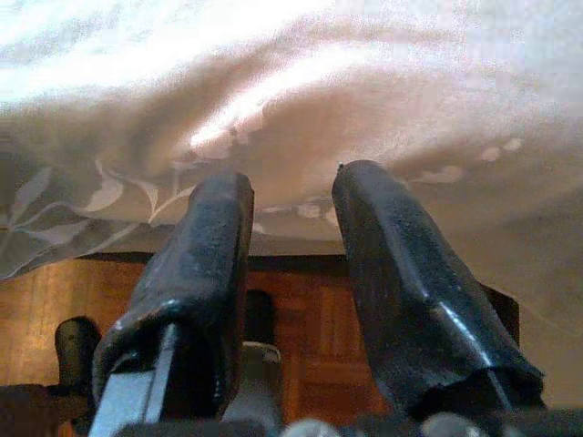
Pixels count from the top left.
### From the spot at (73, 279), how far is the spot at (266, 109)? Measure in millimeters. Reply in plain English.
In the real scene, the spot at (73, 279) and the spot at (266, 109) are separated by 652 mm, point to point.

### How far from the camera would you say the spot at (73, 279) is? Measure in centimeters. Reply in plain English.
Along the camera's viewing axis, the spot at (73, 279) is 65.5 cm out.

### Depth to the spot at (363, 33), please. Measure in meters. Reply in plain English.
Measured from the camera, the spot at (363, 33) is 0.143 m away.

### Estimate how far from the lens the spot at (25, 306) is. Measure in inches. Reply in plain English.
From where the picture was taken, the spot at (25, 306) is about 26.1 in away.

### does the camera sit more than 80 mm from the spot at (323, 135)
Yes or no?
Yes.

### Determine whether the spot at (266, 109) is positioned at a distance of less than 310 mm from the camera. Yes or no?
Yes.

